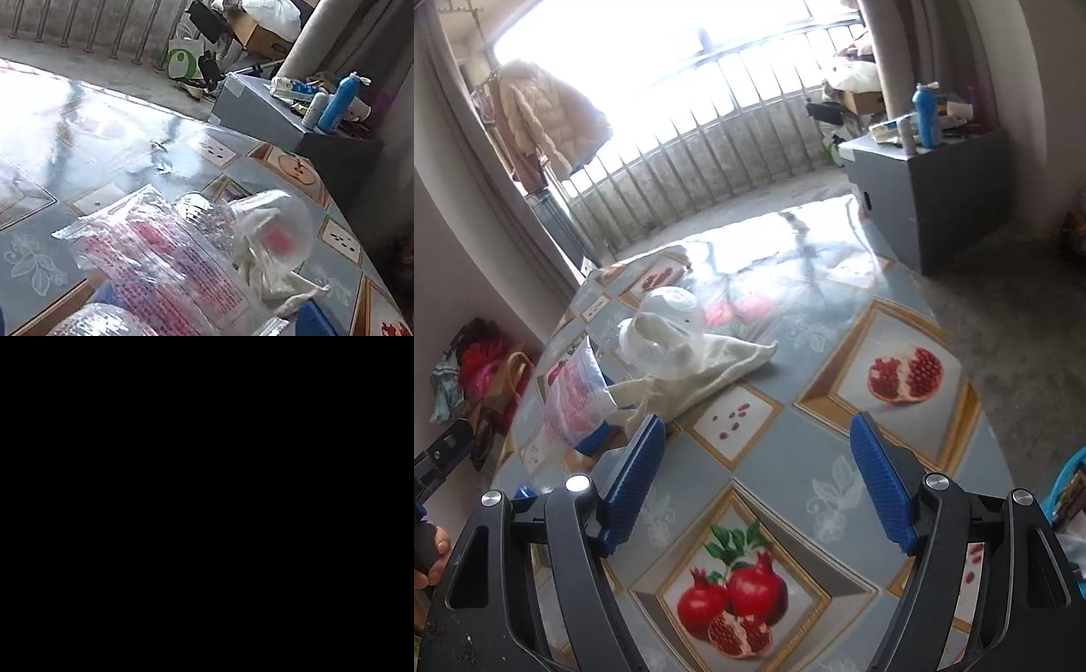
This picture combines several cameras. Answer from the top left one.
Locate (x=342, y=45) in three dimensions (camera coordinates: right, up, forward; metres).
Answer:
(0.535, 0.480, 1.439)

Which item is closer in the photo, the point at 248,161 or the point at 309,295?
the point at 309,295

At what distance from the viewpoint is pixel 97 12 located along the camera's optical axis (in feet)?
6.76

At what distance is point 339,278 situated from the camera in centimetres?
41.0

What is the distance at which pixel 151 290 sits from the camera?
0.20 m

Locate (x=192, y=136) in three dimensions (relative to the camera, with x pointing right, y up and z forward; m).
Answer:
(-0.020, 0.043, 0.541)

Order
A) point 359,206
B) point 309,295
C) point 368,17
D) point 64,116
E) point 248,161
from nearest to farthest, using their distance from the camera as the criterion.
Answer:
1. point 309,295
2. point 64,116
3. point 248,161
4. point 368,17
5. point 359,206

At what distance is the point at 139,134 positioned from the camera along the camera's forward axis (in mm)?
487

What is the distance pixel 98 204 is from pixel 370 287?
318mm

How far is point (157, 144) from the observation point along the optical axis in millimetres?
483

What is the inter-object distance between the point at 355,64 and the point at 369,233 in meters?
0.66

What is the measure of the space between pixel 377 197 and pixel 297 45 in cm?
65.7

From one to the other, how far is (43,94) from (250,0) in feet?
4.24

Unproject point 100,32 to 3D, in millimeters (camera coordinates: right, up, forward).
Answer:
(-588, 791, 2135)

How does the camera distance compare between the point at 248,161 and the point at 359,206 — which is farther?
the point at 359,206

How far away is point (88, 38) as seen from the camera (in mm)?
2133

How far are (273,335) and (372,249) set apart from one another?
1.44 m

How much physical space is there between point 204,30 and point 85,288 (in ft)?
5.72

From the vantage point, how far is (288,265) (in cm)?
30.6

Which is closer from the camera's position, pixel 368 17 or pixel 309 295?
pixel 309 295

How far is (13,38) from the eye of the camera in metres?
1.96

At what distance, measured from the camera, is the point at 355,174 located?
4.600 feet

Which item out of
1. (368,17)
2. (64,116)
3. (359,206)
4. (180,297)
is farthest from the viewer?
(359,206)
